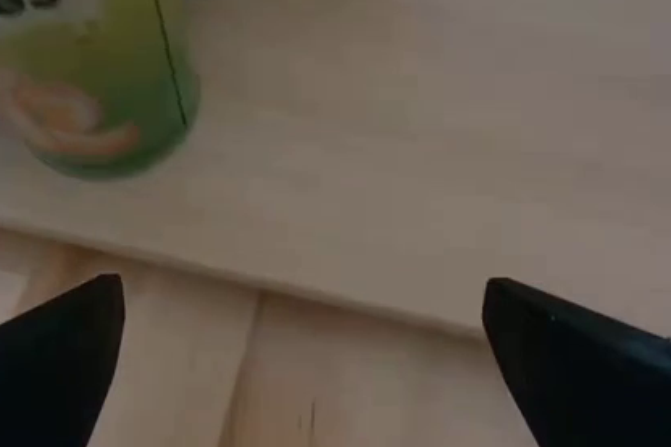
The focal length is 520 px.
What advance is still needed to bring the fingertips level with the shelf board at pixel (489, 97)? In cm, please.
Approximately 11.6 centimeters.
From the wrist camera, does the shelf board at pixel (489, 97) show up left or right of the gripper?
Right for the shelf board at pixel (489, 97).
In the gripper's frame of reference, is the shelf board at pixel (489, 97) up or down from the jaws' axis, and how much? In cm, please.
It's 2.8 centimeters up in the gripper's frame.
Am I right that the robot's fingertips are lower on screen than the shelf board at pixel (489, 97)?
Yes.
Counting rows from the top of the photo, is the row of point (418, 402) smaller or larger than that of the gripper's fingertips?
The row number is larger for point (418, 402).
